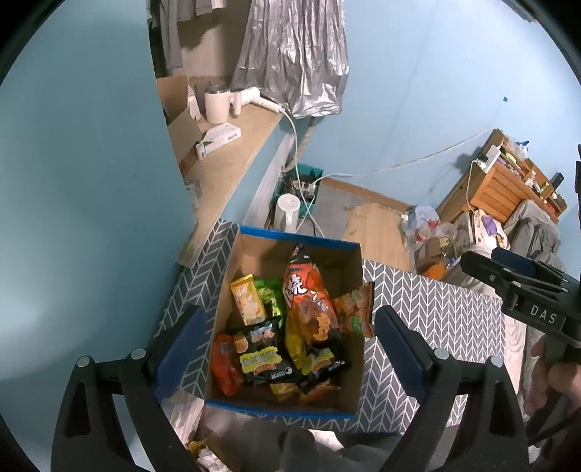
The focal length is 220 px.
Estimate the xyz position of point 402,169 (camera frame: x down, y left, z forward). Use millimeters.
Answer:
(-484, -738, 1239)

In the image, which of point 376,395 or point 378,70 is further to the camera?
point 378,70

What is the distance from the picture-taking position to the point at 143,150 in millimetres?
229

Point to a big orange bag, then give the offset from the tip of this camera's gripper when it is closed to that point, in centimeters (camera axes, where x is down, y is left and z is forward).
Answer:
(309, 301), offset (4.3, -2.9, 16.5)

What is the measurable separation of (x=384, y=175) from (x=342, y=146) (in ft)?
1.139

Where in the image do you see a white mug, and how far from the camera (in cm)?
(216, 105), 59.9 cm

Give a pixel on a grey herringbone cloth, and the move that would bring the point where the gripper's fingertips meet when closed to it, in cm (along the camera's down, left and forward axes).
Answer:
(428, 308), offset (11.9, -33.8, 31.2)

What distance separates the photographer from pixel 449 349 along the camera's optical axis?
38.9 centimetres

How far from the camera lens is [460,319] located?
429 mm

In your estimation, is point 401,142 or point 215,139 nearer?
point 215,139

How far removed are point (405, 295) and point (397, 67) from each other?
41.37 inches

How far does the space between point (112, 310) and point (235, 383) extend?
21.3 cm

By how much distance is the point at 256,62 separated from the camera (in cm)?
65.5

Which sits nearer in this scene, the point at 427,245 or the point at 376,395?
the point at 376,395

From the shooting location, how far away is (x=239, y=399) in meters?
0.299

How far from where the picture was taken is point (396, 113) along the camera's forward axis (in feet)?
3.115

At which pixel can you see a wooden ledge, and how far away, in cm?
(225, 167), 55.1 cm

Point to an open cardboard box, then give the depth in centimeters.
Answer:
[290,237], 38.5 centimeters

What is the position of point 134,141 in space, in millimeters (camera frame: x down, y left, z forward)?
(-127, 191, 207)

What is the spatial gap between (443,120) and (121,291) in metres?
1.464

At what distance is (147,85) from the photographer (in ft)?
0.579

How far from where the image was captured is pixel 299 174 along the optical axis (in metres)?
1.454

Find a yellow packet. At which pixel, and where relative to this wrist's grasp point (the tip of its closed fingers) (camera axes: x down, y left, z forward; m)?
(248, 300), offset (0.055, 0.064, 0.217)
